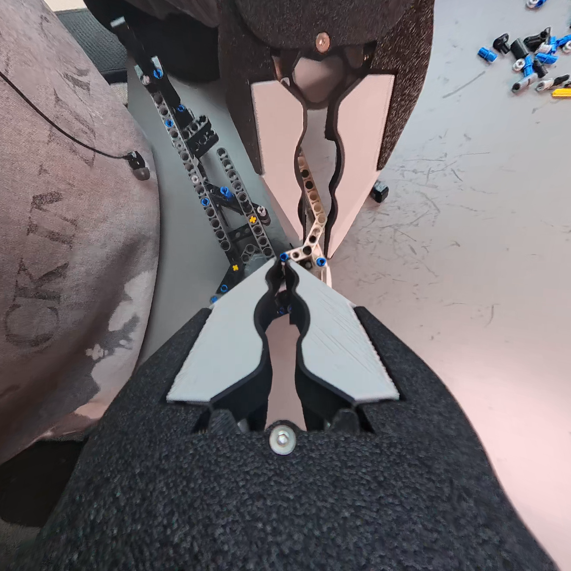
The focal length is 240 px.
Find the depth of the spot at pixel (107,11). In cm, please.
It's about 22.0 cm away.

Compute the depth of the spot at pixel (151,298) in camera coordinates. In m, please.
Estimated at 0.215 m.

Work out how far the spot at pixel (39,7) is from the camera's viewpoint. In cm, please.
That's 15.7 cm.

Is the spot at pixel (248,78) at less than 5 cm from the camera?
no

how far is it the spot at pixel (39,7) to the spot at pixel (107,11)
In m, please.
Estimated: 0.095 m.

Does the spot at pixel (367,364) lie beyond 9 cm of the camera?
no

